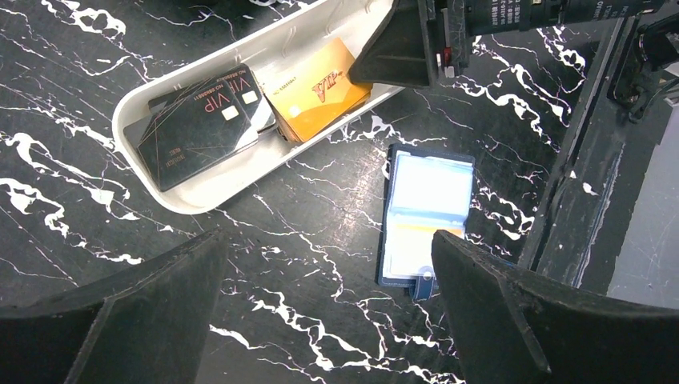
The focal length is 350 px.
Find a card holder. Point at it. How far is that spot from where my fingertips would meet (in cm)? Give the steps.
Where the fingertips would meet: at (327, 236), depth ≈ 14.9 cm
Card holder: at (427, 186), depth ≈ 38.6 cm
Forward = object depth - fingertip depth = 38.6 - 14.9 = 23.7 cm
Right of the fingertips ≈ 10.8 cm
Down from the fingertips ≈ -2.8 cm
Distance = sqrt(forward^2 + right^2 + down^2) = sqrt(23.7^2 + 10.8^2 + (-2.8)^2) = 26.2 cm
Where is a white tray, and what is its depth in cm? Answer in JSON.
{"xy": [281, 44], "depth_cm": 31.6}
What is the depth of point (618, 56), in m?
0.480
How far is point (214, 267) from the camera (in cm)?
13.6
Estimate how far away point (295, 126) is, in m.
0.297
